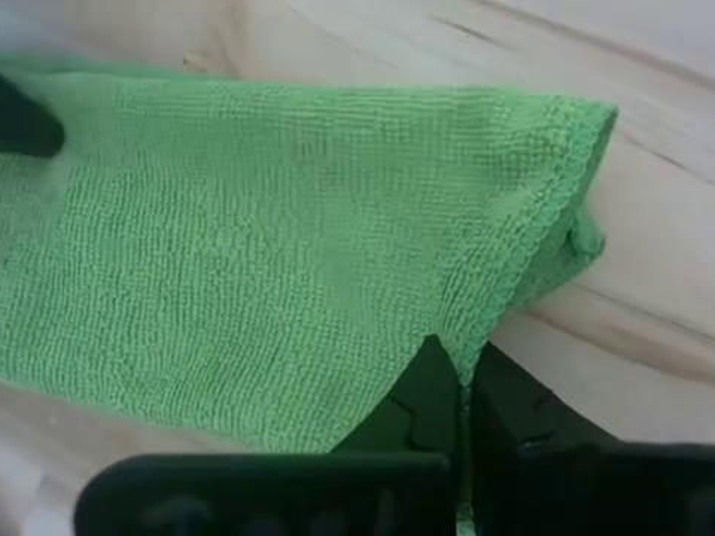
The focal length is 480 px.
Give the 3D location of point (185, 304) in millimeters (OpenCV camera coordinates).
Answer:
(-50, 11, 146)

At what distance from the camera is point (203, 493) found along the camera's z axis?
0.120 ft

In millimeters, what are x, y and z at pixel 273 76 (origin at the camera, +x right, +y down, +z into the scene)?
(-24, -56, 145)

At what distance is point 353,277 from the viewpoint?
0.131 m

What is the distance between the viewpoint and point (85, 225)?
154 millimetres

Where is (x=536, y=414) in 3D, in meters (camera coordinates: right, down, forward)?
(0.025, 0.021, 0.066)

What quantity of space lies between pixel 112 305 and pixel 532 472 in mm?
136

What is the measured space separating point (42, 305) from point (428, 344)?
0.127 m

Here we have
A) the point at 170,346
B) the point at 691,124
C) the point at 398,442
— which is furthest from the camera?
the point at 170,346

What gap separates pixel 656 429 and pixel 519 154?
0.258ft

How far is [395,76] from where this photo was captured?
0.135 meters

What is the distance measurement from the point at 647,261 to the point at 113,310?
15.2 cm

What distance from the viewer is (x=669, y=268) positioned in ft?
0.381

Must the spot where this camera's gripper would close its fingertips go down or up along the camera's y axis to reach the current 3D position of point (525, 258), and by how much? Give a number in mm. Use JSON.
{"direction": "up", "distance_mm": 21}

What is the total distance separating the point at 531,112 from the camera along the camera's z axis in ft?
0.358

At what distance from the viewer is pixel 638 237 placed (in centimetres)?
11.8

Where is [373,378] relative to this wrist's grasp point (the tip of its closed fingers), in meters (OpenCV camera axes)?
(-0.015, 0.011, 0.021)

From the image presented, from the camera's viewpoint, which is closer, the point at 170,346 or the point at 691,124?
the point at 691,124

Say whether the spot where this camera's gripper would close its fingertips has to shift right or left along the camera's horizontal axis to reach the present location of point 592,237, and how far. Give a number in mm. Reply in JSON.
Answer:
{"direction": "right", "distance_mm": 38}

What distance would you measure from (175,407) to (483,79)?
0.128 meters

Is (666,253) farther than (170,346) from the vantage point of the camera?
No

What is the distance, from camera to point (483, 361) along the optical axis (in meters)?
0.088

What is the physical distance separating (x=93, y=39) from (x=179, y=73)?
0.036 m

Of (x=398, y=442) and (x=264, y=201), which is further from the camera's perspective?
(x=264, y=201)

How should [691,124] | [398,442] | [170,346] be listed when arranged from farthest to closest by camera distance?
[170,346], [691,124], [398,442]

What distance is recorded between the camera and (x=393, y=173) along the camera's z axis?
0.125m

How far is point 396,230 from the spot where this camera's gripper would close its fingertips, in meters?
0.036
